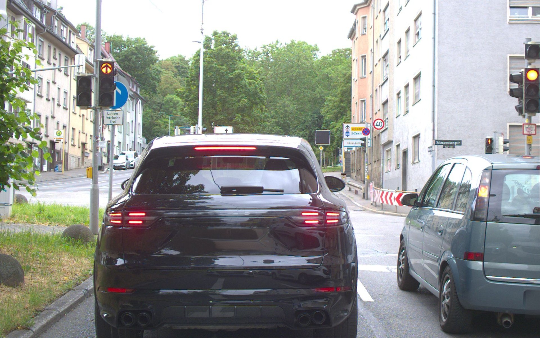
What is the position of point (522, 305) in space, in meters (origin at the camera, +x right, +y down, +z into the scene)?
(2.06, 1.12, 7.80)

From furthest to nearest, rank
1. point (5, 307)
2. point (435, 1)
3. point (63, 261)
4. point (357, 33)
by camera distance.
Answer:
point (357, 33), point (435, 1), point (63, 261), point (5, 307)

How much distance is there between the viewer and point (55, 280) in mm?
10444

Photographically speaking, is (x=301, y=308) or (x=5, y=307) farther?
(x=5, y=307)

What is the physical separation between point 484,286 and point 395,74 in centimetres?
4731

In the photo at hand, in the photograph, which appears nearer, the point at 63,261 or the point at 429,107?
the point at 63,261

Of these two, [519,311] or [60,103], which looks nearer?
[519,311]

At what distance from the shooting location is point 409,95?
1908 inches

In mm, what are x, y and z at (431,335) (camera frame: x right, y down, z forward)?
(1421, 1470, 8391)

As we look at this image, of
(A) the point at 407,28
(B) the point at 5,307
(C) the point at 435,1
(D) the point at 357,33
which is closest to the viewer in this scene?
(B) the point at 5,307

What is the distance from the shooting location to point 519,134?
37773 millimetres

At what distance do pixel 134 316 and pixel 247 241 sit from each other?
929 millimetres

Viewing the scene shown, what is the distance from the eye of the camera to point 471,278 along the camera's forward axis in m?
7.96

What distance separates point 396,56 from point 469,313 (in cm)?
4651

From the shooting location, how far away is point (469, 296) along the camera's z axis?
803 cm

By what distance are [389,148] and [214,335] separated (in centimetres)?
5006

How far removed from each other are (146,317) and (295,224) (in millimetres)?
1342

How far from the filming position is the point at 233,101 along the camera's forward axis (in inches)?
2492

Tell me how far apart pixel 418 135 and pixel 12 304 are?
37.8m

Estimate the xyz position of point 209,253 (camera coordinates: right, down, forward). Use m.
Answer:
(-0.40, 0.59, 6.57)

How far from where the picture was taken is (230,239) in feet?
21.7

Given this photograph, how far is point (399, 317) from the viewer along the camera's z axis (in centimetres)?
921

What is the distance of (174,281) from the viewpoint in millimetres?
6600
